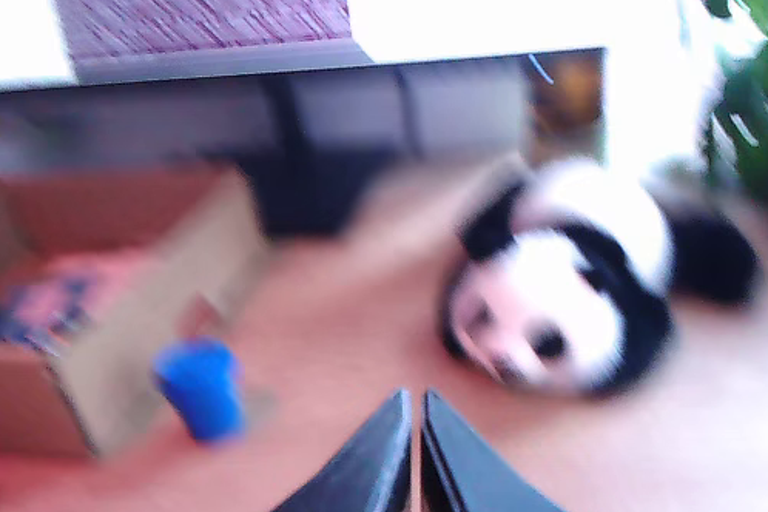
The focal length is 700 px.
Prompt: At what distance from the camera does the toy panda @ 577,293 appear?
Response: It's about 31.2 centimeters away.

Prompt: How broad is the blue cup @ 202,387?
Response: 3.2 centimeters

Prompt: Give me the direct distance from the blue cup @ 202,387 to the toy panda @ 577,293.
Response: Estimated: 17.4 centimeters.

